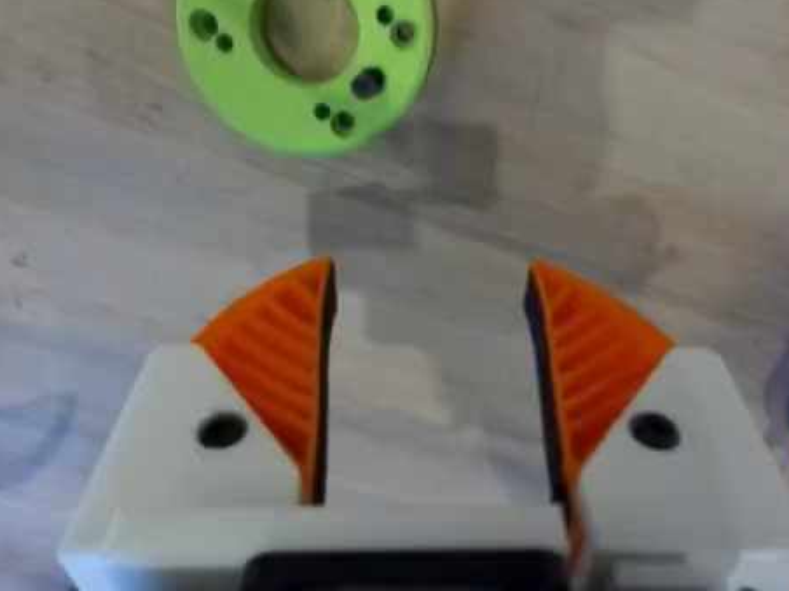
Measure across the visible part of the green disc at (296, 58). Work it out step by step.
Real span ≈ 8.7 cm
Endpoints: (184, 58), (430, 58)
Apparent span = 430 − 184 = 246 px
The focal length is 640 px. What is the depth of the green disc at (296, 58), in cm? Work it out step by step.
Distance from the camera = focal length × real span ÷ apparent span = 640 × 8.7 ÷ 246 = 22.6 cm
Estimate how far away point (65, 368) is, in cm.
29.7
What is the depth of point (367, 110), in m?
0.23
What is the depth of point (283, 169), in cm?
26.0
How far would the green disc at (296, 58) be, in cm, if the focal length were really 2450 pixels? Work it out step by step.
Distance from the camera = focal length × real span ÷ apparent span = 2450 × 8.7 ÷ 246 = 86.6 cm
